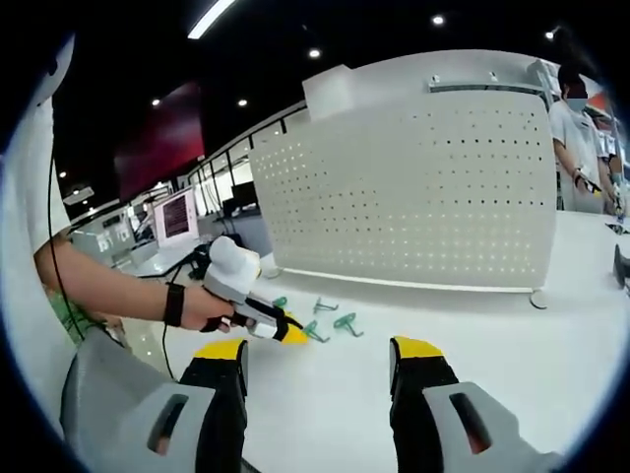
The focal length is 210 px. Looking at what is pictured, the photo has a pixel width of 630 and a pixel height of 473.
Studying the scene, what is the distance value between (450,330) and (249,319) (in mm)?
308

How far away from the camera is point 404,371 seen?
71mm

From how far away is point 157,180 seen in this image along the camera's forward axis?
63.0 cm

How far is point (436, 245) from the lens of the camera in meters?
0.349

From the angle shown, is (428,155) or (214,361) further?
(428,155)

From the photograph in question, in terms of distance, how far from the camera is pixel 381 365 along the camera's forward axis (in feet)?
0.809

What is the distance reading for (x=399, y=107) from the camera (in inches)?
11.38

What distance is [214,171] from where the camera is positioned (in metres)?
5.110

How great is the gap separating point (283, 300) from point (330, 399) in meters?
0.264

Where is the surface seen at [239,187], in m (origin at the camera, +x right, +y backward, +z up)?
(-1.156, -2.840, 0.818)

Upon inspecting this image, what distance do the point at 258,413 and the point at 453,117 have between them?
0.528 metres

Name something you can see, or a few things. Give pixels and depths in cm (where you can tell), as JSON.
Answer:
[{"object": "pegboard", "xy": [423, 187], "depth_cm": 32.5}, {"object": "person", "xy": [571, 128]}, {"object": "hooks", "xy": [346, 322], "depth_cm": 34.1}]

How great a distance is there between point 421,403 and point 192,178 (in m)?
7.330

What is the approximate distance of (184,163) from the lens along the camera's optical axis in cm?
59.5

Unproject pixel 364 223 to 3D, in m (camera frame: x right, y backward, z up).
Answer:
(0.096, -0.421, 0.041)

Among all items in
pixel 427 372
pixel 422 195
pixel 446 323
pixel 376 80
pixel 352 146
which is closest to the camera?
pixel 427 372

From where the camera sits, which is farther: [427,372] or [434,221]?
[434,221]

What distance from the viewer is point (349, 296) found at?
17.08 inches
